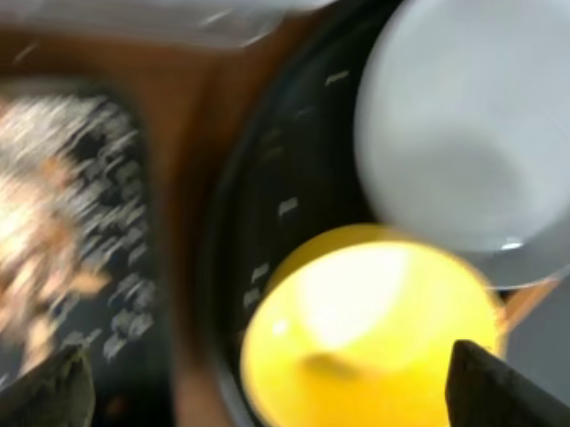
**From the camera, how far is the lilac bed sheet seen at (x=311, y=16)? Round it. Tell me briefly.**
The camera can't see the lilac bed sheet from here.

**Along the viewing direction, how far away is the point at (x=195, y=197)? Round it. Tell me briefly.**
I'd estimate 28 cm.

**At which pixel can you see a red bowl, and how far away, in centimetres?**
I can't see the red bowl here.

